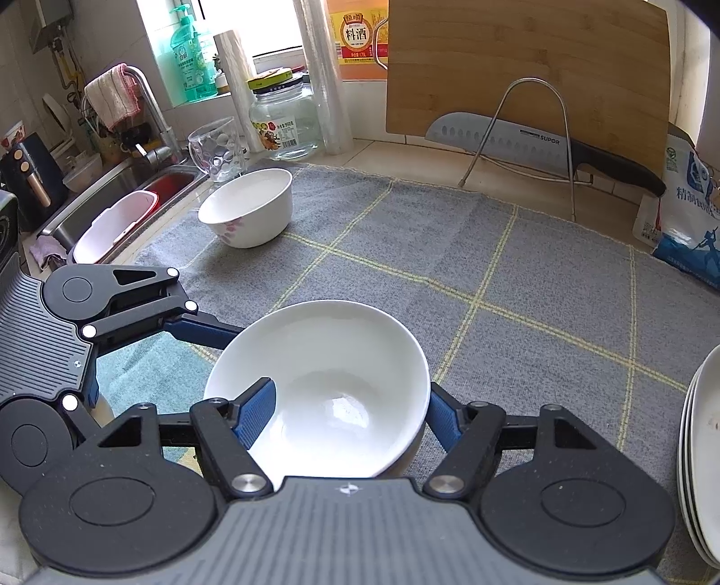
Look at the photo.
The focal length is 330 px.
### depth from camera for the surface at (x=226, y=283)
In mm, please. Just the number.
328

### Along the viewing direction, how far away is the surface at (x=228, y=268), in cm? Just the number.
34.2

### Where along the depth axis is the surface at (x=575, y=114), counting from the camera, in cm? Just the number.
25.9

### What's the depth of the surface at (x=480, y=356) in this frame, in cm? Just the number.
23.3

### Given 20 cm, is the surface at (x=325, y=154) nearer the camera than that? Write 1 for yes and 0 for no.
0

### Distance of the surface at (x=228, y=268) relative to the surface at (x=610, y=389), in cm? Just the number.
37.4

